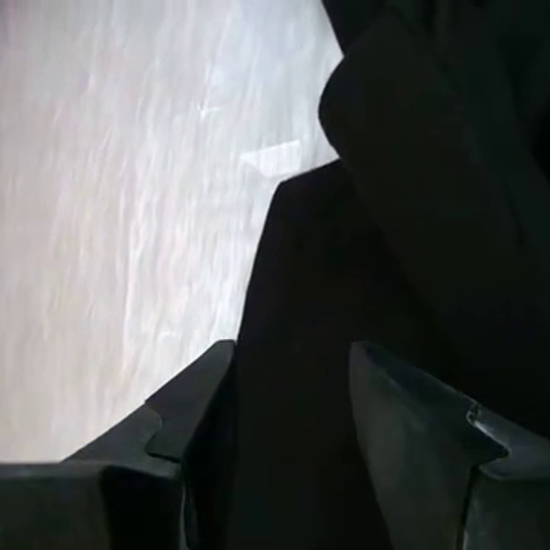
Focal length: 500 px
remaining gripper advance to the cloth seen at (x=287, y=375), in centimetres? 6.2
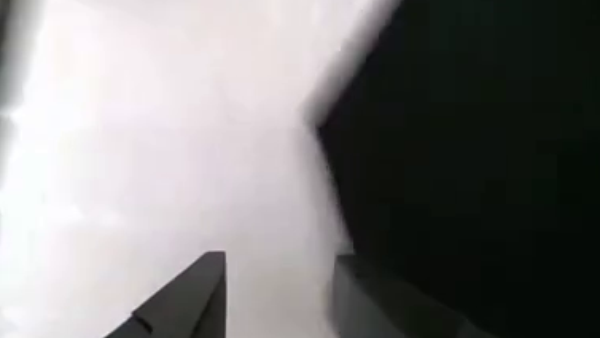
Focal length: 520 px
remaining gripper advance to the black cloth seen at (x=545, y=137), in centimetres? 5.3
